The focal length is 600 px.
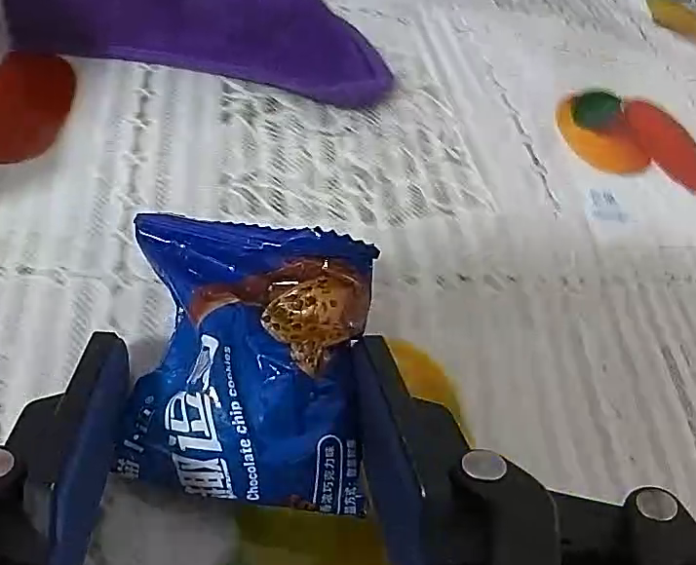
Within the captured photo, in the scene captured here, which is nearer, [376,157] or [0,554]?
[0,554]

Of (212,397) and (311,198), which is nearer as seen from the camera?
(212,397)

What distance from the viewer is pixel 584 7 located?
0.889 feet

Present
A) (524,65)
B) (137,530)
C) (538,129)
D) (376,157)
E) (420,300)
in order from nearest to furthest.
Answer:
1. (137,530)
2. (420,300)
3. (376,157)
4. (538,129)
5. (524,65)

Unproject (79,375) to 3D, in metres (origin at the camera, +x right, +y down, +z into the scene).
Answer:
(-0.046, 0.018, 0.098)

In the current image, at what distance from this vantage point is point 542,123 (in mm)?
202

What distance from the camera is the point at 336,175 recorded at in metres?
0.167

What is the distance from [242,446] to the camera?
0.345 ft

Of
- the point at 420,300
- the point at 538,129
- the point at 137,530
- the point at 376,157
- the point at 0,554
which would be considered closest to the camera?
the point at 0,554

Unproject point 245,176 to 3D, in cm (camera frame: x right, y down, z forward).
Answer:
(-2.8, -2.9, 16.0)

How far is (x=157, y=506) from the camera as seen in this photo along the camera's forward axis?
109 millimetres

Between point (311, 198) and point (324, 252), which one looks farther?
point (311, 198)

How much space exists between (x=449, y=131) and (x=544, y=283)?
2.33 inches

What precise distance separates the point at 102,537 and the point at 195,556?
0.059 feet

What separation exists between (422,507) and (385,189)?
106 millimetres

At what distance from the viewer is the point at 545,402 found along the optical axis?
14.2 cm

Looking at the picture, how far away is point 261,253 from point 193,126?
0.217 ft

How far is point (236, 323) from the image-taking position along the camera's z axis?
0.110m

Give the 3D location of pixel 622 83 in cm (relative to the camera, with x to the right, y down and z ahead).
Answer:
(12.4, -8.1, 23.4)

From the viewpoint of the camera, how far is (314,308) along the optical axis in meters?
0.118

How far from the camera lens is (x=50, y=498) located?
0.231ft

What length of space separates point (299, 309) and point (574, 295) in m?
0.087

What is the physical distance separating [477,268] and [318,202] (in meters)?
0.047
